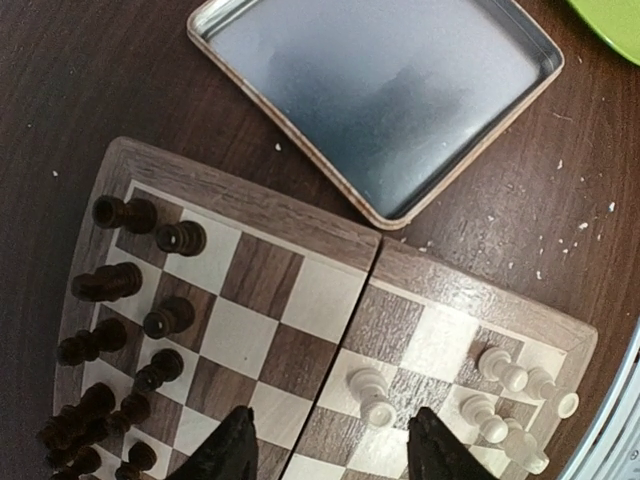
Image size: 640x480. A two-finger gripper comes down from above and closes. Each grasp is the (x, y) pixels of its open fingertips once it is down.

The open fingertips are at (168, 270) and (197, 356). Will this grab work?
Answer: Yes

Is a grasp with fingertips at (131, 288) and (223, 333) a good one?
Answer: No

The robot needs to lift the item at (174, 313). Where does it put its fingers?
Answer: [[160, 287], [191, 341]]

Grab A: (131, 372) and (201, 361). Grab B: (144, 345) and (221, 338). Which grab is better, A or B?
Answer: A

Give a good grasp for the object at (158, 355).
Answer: [[131, 350], [200, 381]]

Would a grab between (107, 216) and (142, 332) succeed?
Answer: No

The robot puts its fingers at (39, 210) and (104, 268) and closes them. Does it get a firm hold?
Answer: No

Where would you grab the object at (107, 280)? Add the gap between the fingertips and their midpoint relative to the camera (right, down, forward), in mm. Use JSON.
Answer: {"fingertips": [[83, 267], [160, 293]], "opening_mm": 46, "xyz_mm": [-96, 14, 133]}

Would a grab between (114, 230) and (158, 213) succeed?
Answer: Yes

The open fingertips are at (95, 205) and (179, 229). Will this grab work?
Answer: Yes

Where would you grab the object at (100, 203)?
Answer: [[135, 258], [140, 175]]

